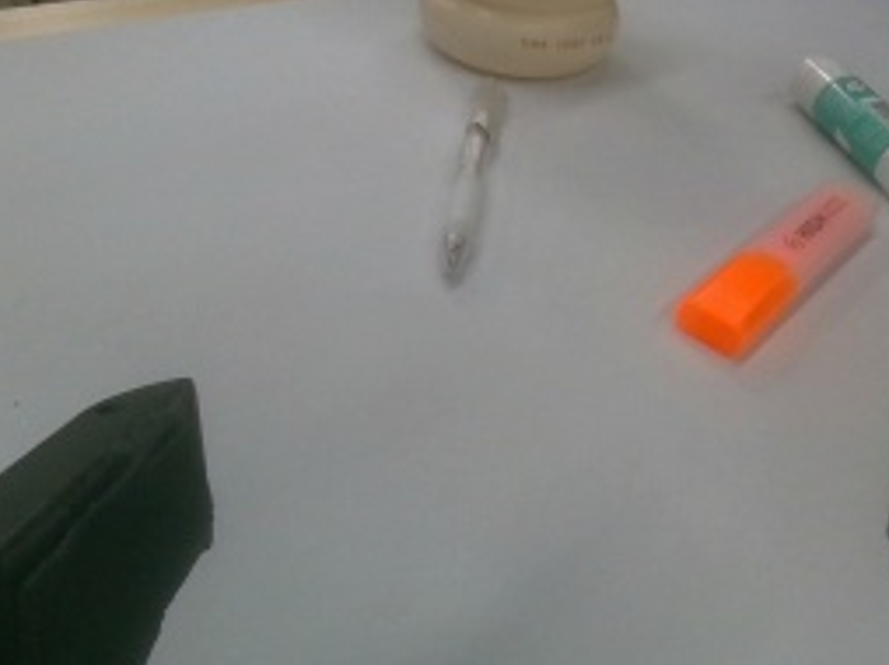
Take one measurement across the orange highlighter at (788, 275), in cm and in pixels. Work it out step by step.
True span ≈ 2.7 cm
Edge pixels: (753, 238), (808, 297)
Span in the image = √((808 − 753)² + (297 − 238)²) = 81 px
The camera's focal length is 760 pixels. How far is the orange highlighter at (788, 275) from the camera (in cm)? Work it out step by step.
Depth = focal length × true span ÷ span in the image = 760 × 2.7 ÷ 81 = 25.3 cm
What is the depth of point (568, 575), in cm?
17.4
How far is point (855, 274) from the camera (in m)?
0.275
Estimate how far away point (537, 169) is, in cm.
30.7
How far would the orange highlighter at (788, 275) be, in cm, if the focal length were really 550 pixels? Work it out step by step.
Depth = focal length × true span ÷ span in the image = 550 × 2.7 ÷ 81 = 18.3 cm
